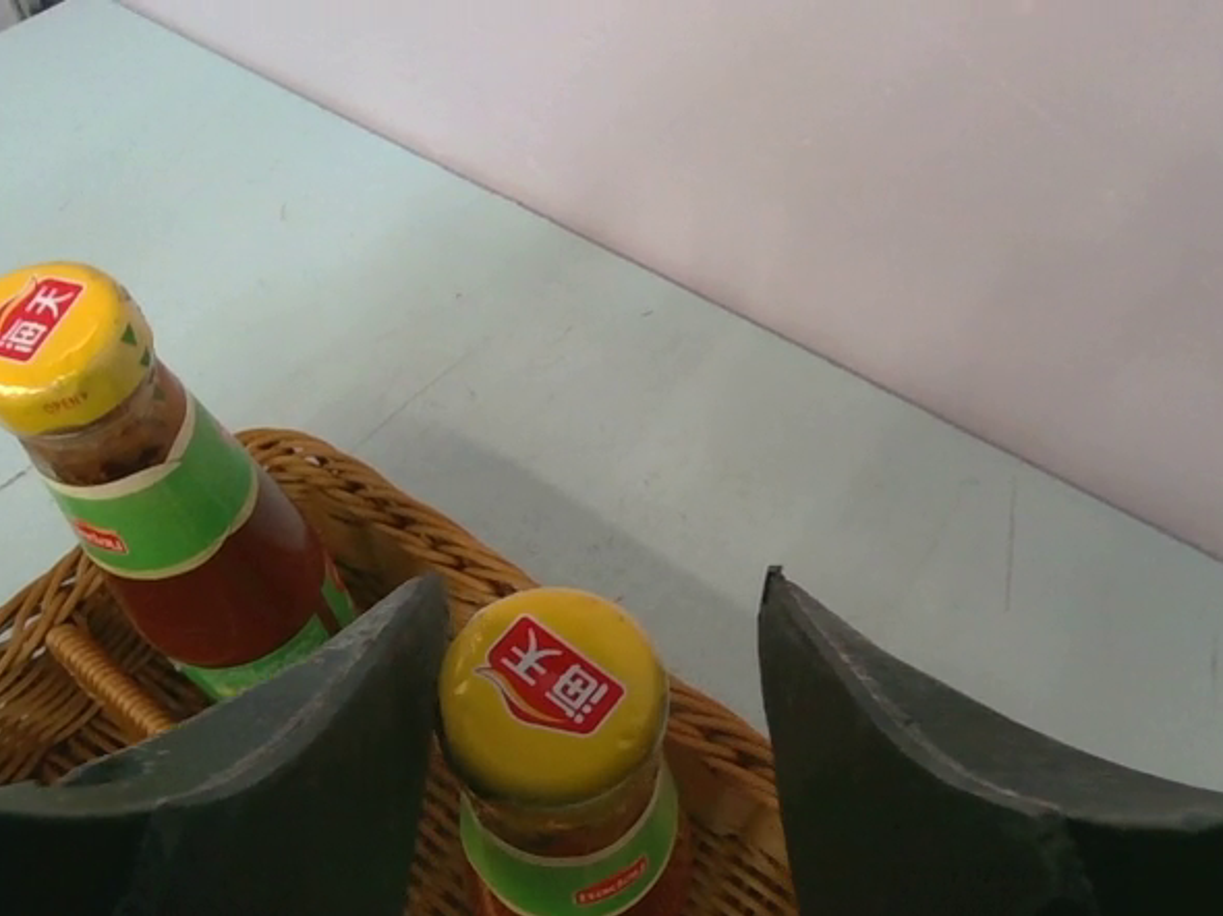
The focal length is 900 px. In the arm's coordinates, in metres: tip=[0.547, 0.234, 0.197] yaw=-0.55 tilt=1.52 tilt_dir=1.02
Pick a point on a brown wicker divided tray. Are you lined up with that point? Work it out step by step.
Brown wicker divided tray: at (23, 703)
Going straight down, the gripper lands at: (600, 866)
Offset right in the picture ≈ -0.187 m
Offset up in the picture ≈ 0.040 m
Picture right, in the arm's axes = (cos(yaw), sin(yaw)) = (cos(-0.55), sin(-0.55)) = (0.853, -0.523)
Picture up, in the arm's axes = (-sin(yaw), cos(yaw)) = (0.523, 0.853)
Move = offset right × picture right + offset up × picture up = -0.187 × (0.853, -0.523) + 0.040 × (0.523, 0.853) = (-0.139, 0.132) m
Target = tip + move = (0.547, 0.234) + (-0.139, 0.132) = (0.408, 0.366) m
Length of the move = √((-0.139)² + 0.132²) = 0.192 m
Lined up (within 0.02 m)? 0.192 ≥ 0.02, so no
